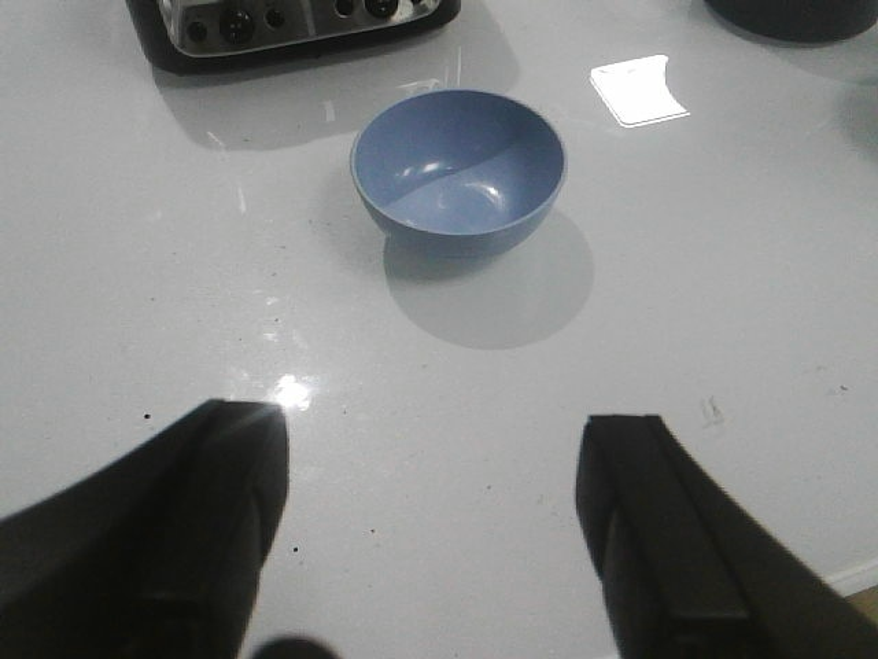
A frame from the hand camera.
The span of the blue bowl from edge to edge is 130 mm.
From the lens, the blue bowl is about 481 mm away.
